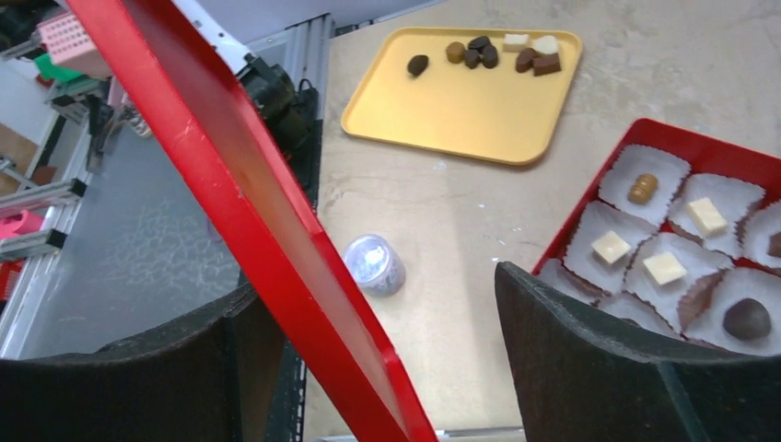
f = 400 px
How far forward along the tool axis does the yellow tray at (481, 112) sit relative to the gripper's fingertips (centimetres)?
38.0 cm
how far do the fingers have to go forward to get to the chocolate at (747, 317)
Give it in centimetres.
6.8 cm
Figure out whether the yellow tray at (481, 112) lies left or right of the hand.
Right
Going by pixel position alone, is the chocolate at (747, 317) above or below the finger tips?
Below
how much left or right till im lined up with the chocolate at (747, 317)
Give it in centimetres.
Right: 29.8 cm
